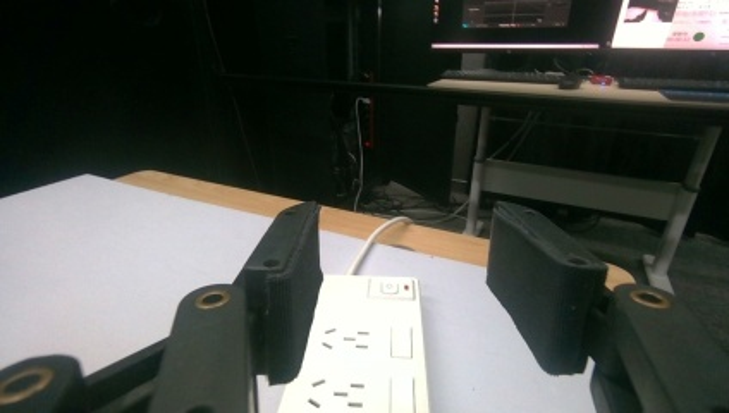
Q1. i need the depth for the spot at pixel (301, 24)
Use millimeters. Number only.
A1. 1542

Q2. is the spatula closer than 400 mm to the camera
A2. not visible

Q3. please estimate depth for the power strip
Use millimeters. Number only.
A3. 245

